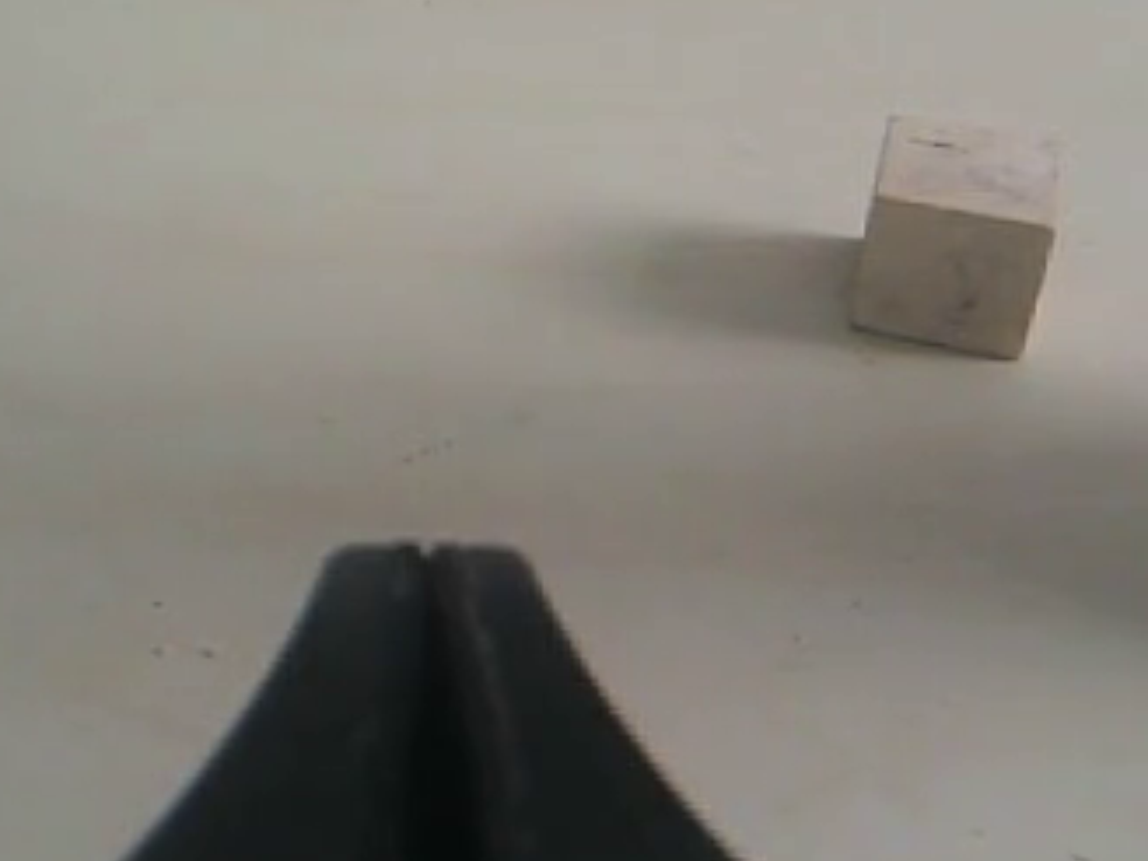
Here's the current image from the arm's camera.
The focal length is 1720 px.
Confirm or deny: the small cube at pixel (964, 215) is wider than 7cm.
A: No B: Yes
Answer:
A: No
